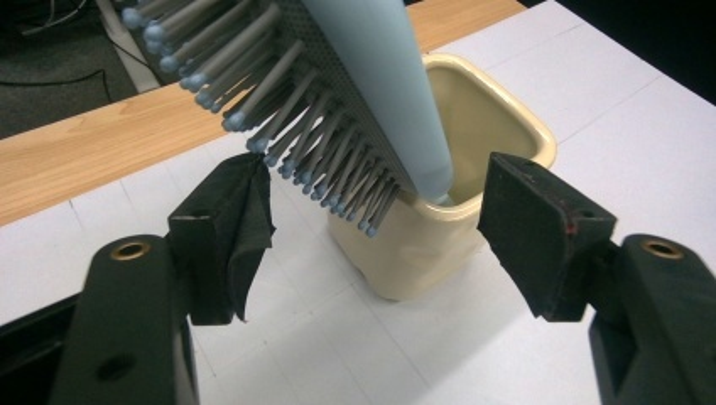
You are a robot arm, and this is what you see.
Point to the cup.
=> x=456, y=228
